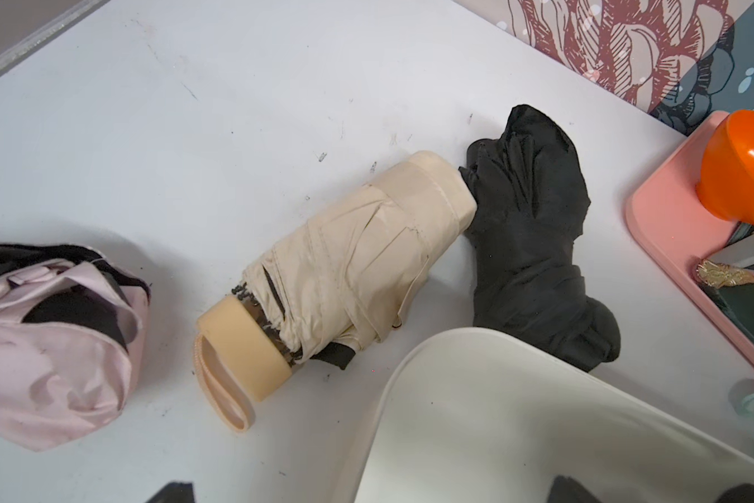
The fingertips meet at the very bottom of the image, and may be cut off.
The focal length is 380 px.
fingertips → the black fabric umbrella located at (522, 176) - 8.5 inches
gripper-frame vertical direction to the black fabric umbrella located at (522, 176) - up
